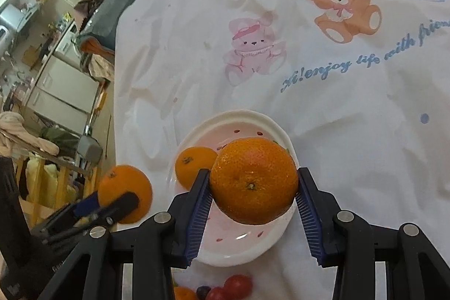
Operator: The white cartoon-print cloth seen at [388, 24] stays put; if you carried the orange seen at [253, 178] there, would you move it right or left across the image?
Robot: right
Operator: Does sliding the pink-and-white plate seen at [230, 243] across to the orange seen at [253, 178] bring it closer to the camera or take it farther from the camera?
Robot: closer
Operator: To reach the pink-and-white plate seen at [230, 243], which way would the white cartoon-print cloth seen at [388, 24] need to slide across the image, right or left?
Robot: left
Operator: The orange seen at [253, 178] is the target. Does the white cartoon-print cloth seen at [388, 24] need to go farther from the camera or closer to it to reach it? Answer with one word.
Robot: closer
